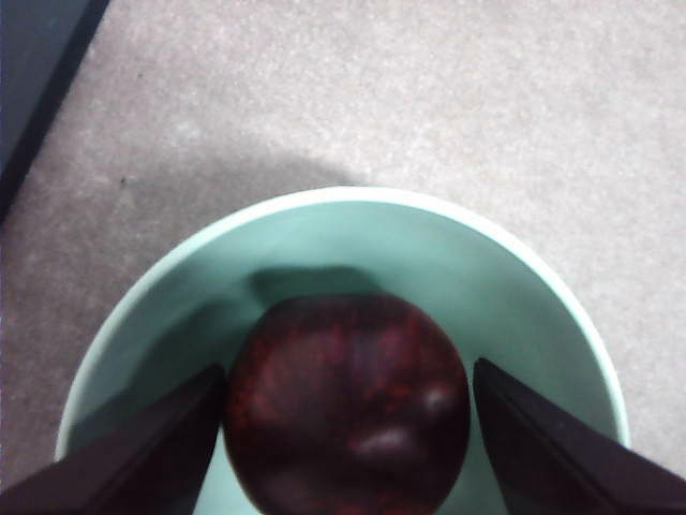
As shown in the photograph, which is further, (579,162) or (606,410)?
(579,162)

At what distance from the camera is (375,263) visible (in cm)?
14.4

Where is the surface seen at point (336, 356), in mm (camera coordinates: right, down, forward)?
(-3, 20, 100)

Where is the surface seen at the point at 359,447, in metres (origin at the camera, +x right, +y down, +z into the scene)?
(0.002, 0.036, 0.093)

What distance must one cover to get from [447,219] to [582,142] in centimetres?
9.1

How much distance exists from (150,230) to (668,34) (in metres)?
0.195

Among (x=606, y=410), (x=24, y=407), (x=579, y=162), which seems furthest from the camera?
(x=579, y=162)

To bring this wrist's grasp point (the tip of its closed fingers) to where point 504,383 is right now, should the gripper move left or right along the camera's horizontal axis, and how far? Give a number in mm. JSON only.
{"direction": "right", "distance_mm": 32}

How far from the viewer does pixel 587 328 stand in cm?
11.0

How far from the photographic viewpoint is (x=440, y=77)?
0.551 ft

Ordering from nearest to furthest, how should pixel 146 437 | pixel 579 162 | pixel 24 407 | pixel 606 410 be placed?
pixel 146 437, pixel 606 410, pixel 24 407, pixel 579 162

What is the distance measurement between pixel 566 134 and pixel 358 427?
131 mm

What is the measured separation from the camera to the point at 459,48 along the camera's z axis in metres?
0.169

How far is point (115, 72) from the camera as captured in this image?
0.519 feet

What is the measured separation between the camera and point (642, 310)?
0.170 m

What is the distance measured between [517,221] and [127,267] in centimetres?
13.0

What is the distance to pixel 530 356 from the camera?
5.05 inches

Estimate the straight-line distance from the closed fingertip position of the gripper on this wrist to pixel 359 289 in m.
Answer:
0.039

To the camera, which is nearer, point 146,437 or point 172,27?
point 146,437

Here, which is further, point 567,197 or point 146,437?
point 567,197

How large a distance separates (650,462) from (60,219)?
0.165 metres

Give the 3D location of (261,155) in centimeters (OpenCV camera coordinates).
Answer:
(-3.0, -3.4, 16.1)

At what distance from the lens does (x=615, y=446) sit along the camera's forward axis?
0.081 meters

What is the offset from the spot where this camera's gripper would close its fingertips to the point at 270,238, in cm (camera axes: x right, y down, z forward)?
(-2.1, -3.5, 0.0)

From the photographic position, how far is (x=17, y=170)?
0.496 feet

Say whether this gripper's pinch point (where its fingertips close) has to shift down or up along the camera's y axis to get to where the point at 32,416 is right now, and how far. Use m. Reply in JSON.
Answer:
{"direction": "down", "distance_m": 0.019}

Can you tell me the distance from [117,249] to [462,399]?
11.5 centimetres
